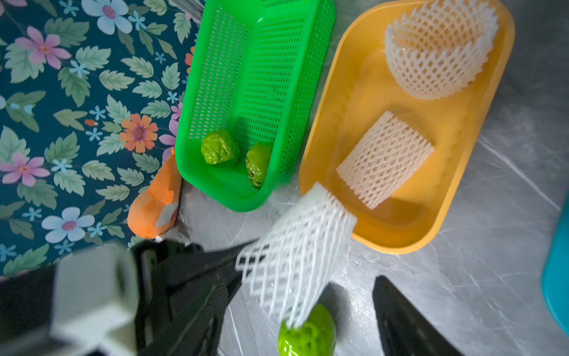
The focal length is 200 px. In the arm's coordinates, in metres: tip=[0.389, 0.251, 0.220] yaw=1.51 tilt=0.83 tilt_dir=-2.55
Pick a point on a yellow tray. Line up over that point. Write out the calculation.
Yellow tray: at (396, 227)
Where the gripper would land: (369, 245)
Gap right in the picture ~ 0.018 m
Gap up in the picture ~ 0.014 m
Picture right, in the arm's axes = (cos(yaw), sin(yaw)) = (cos(1.51), sin(1.51)) = (0.061, 0.998)
Picture up, in the arm's axes = (-sin(yaw), cos(yaw)) = (-0.998, 0.061)
Move = gap right * picture right + gap up * picture up = 0.018 * (0.061, 0.998) + 0.014 * (-0.998, 0.061) = (-0.013, 0.019) m
Target = tip + move = (0.389, 0.251) + (-0.013, 0.019) = (0.376, 0.270) m
Distance to move = sqrt((-0.013)**2 + 0.019**2) = 0.023 m
Lined up before the move (within 0.02 m)? 0.023 >= 0.02, so no
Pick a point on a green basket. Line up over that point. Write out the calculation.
Green basket: at (261, 46)
Where the gripper would land: (369, 245)
Gap right in the picture ~ -0.211 m
Gap up in the picture ~ 0.350 m
Picture right, in the arm's axes = (cos(yaw), sin(yaw)) = (cos(1.51), sin(1.51)) = (0.061, 0.998)
Picture up, in the arm's axes = (-sin(yaw), cos(yaw)) = (-0.998, 0.061)
Move = gap right * picture right + gap up * picture up = -0.211 * (0.061, 0.998) + 0.350 * (-0.998, 0.061) = (-0.362, -0.189) m
Target = tip + move = (0.389, 0.251) + (-0.362, -0.189) = (0.027, 0.062) m
Distance to move = sqrt((-0.362)**2 + (-0.189)**2) = 0.408 m
Lined up before the move (within 0.02 m)? 0.408 >= 0.02, so no
